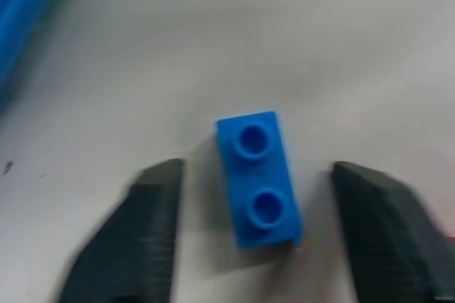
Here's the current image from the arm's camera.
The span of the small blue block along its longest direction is 3.2 cm.
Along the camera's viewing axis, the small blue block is 9.8 cm out.
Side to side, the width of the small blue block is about 1.5 cm.
